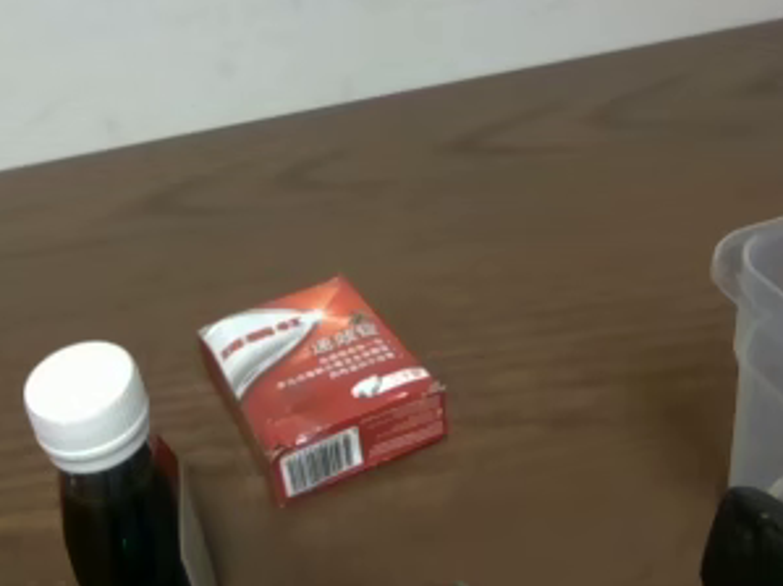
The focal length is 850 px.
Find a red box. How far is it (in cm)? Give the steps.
Pixel: (336, 396)
Opposite edges: (242, 417), (403, 348)
Span in pixels = √((403 - 242)² + (417 - 348)²) = 175 px
Real span ≈ 6.7 cm
Depth = focal length × real span / span in pixels = 850 × 6.7 / 175 = 32.5 cm
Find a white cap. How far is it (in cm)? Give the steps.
Pixel: (85, 393)
Opposite edges: (68, 347), (107, 466)
Span in pixels = √((107 - 68)² + (466 - 347)²) = 125 px
Real span ≈ 3.4 cm
Depth = focal length × real span / span in pixels = 850 × 3.4 / 125 = 23.1 cm
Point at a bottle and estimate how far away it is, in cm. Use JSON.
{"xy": [145, 571], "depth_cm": 23.4}
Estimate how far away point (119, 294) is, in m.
0.46
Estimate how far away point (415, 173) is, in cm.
51.6
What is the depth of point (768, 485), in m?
0.27
